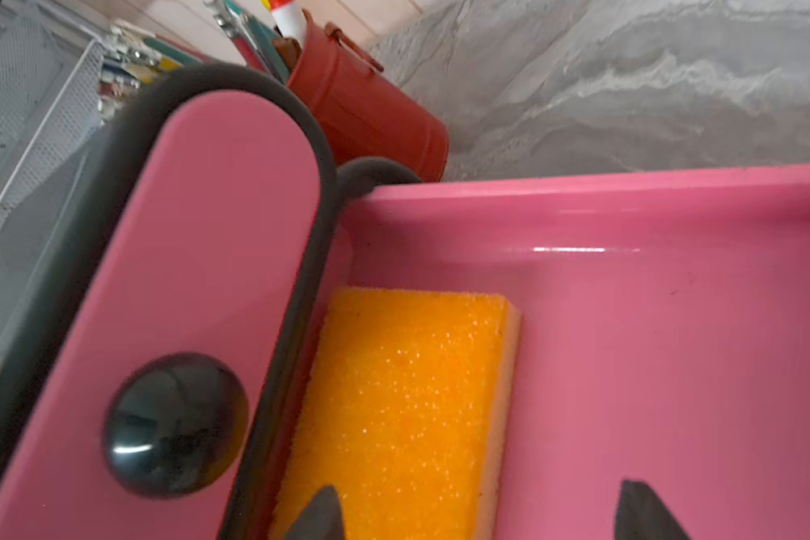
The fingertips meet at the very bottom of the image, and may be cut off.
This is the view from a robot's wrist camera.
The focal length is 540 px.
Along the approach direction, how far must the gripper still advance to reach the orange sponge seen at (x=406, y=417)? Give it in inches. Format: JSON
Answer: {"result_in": 2.6}
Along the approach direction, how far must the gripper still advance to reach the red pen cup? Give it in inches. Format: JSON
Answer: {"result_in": 9.9}
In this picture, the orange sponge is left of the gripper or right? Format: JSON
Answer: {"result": "left"}
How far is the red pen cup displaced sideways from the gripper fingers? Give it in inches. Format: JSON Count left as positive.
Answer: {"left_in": 3.0}
